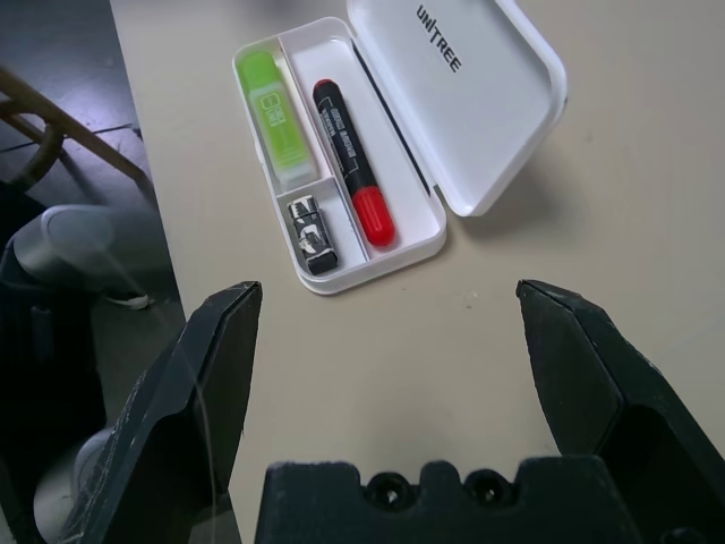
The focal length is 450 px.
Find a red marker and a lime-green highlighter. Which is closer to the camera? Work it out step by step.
Red marker: pixel (368, 203), depth ≈ 24.7 cm
Lime-green highlighter: pixel (261, 76), depth ≈ 30.0 cm
Compare the depths: 24.7 < 30.0
Closer to the camera: red marker
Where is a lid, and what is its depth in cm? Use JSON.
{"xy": [471, 82], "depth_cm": 21.9}
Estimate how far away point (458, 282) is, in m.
0.235
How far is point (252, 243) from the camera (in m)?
0.261
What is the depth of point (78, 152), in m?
1.306
